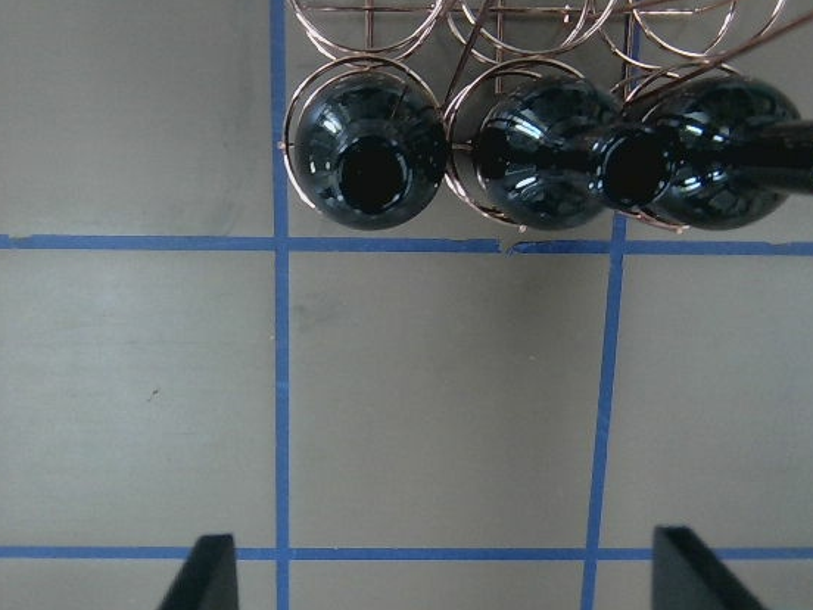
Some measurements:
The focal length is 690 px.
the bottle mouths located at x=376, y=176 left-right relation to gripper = left
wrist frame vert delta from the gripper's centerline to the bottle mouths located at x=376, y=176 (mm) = up: 88
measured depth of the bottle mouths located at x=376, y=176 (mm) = 224
